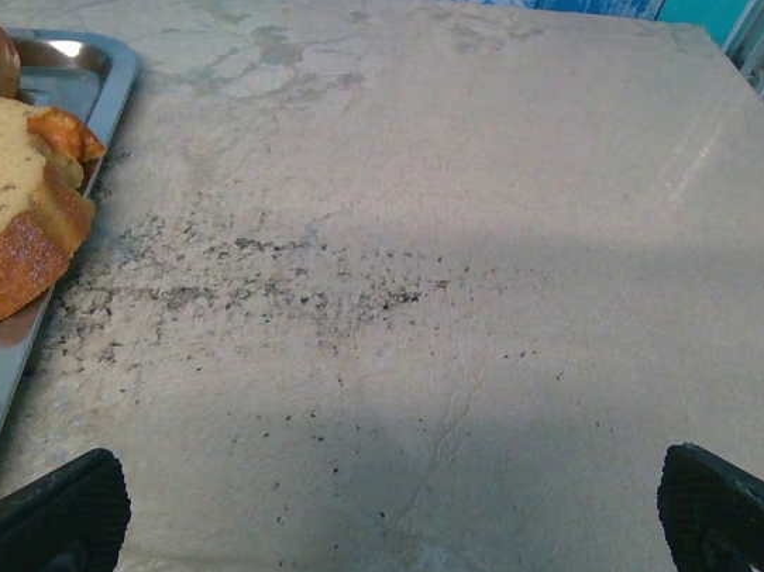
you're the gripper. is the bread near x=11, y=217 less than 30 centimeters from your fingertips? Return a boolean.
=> True
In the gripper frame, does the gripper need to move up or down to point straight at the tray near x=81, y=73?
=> up
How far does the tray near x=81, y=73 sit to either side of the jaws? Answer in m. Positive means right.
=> -0.164
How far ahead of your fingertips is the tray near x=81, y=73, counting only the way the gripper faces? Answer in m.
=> 0.235
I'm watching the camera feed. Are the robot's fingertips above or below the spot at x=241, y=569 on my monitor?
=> Above
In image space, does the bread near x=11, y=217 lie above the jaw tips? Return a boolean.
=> True
